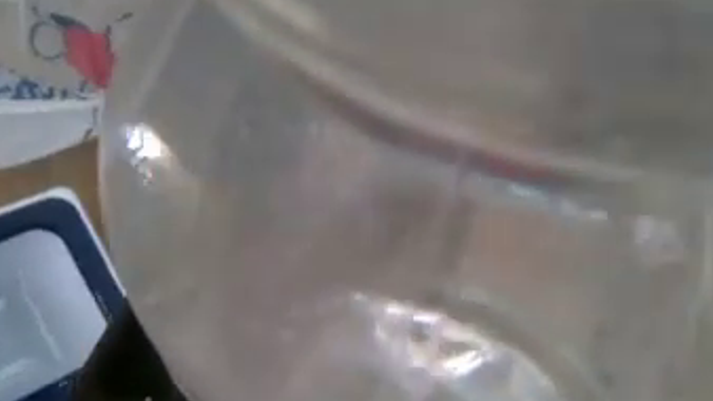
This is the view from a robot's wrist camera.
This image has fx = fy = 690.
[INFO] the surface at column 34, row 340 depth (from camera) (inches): 11.6
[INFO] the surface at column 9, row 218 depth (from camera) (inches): 12.4
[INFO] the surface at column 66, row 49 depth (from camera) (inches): 16.3
